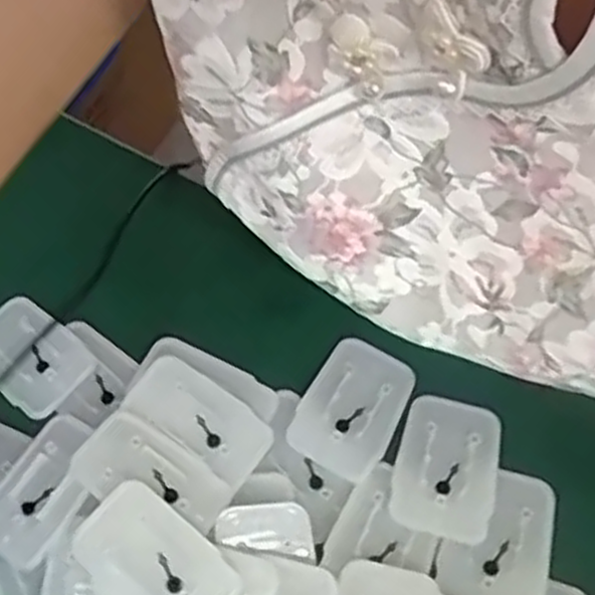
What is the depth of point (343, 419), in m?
0.387
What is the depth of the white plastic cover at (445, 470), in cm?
37.4
